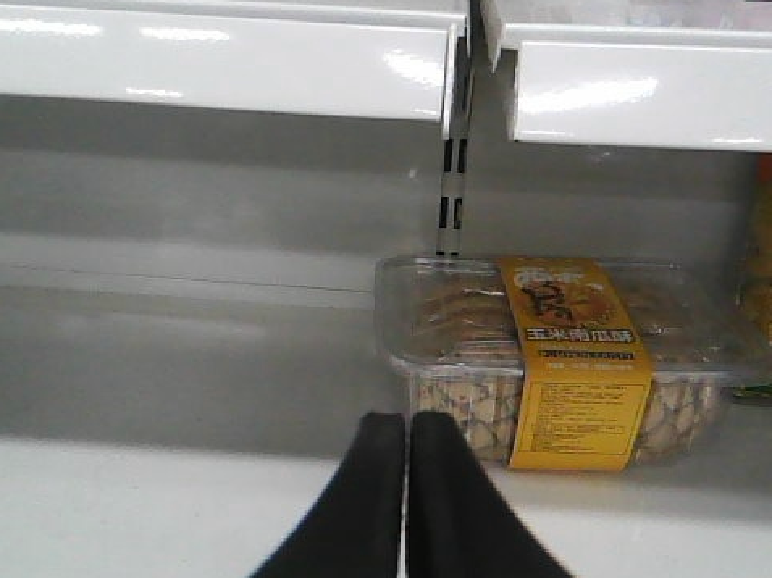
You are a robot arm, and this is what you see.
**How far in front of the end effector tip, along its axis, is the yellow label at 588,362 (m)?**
0.303

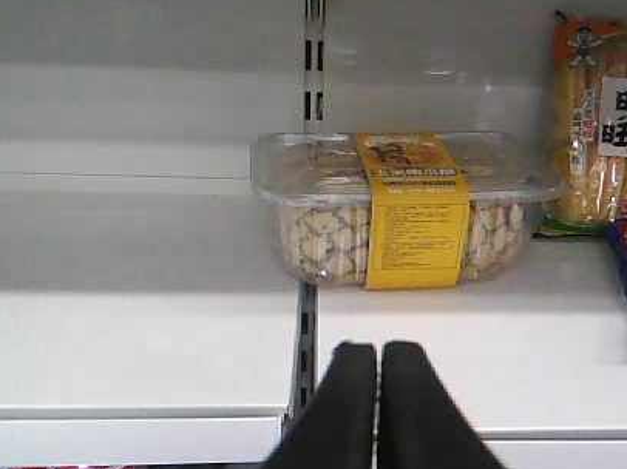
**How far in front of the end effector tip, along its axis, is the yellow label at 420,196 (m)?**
0.411

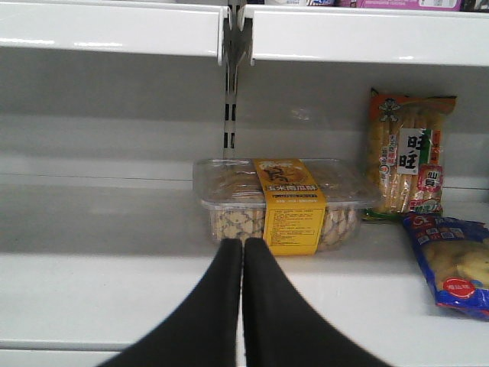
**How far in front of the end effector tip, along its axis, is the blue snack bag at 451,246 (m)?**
0.299

